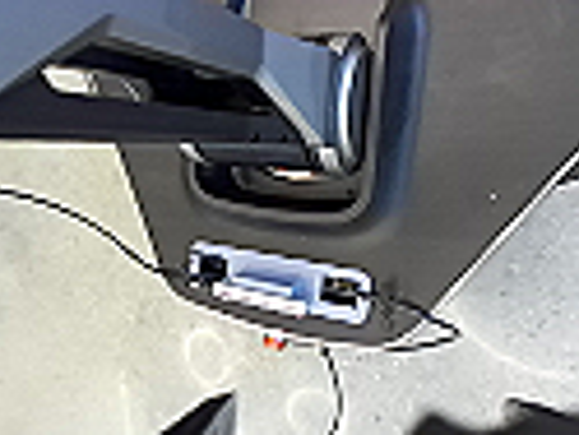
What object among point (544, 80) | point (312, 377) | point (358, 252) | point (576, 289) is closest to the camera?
point (544, 80)

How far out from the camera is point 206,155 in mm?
416

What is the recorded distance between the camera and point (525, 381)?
2.107 feet

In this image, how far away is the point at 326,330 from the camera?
1.374 ft

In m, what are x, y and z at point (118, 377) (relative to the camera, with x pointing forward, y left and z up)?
(1.156, 0.460, -0.432)

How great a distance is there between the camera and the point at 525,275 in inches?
24.64

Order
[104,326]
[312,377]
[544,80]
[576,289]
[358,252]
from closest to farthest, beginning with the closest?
1. [544,80]
2. [358,252]
3. [576,289]
4. [312,377]
5. [104,326]

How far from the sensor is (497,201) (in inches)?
13.69

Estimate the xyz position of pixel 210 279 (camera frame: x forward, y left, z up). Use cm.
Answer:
(48.1, 8.9, -7.1)

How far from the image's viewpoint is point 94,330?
1.176 meters

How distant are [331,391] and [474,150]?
64.5 centimetres

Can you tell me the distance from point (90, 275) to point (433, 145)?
1.043m

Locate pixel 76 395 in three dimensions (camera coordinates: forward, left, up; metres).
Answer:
(1.249, 0.615, -0.519)

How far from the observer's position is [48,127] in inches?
6.61

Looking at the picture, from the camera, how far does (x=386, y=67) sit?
0.362 metres

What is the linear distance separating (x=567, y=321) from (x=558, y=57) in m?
0.451

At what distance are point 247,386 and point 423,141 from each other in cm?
76.8

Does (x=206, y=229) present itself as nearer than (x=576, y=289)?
Yes

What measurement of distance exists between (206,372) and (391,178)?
2.648ft

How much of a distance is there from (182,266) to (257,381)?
1.724ft

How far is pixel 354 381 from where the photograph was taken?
0.793 meters

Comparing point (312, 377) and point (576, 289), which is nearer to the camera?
point (576, 289)

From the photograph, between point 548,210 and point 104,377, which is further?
point 104,377
